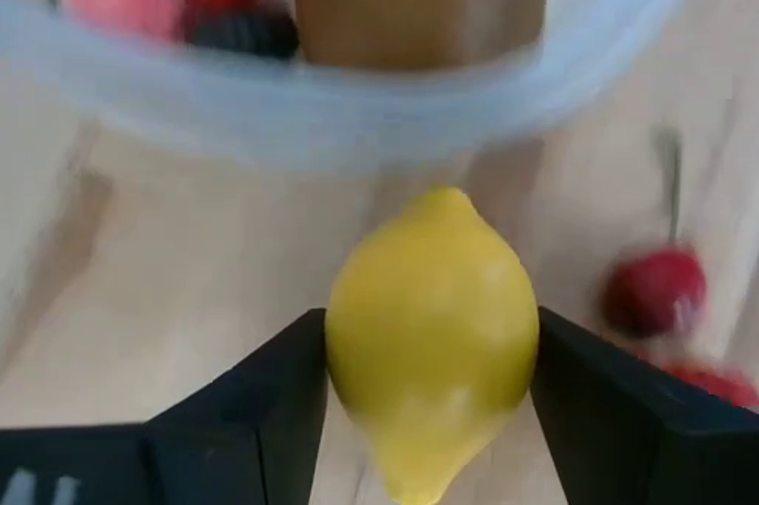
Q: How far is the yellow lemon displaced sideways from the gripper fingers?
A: Left 0.3 centimetres
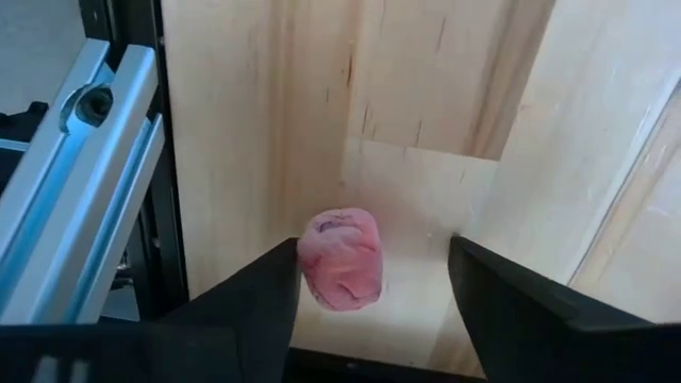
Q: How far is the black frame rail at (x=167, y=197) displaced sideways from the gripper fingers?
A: Left 6.7 centimetres
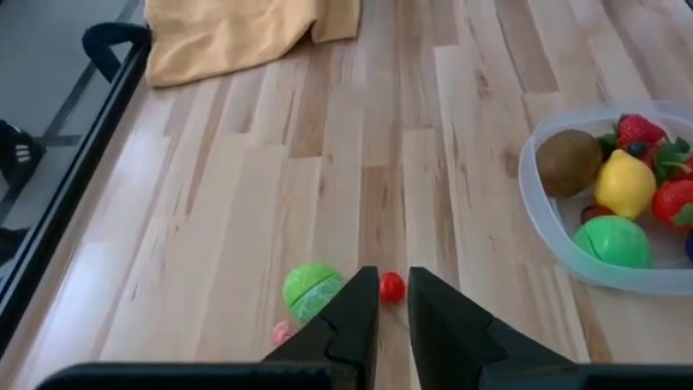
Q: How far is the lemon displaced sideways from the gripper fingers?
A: Right 19.6 centimetres
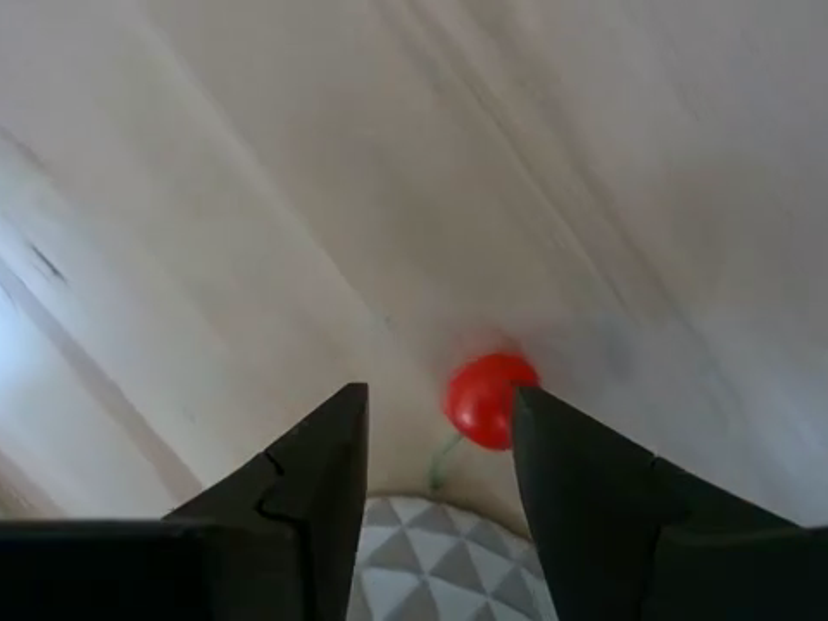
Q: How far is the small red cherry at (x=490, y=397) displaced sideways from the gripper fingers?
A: Right 1.2 centimetres
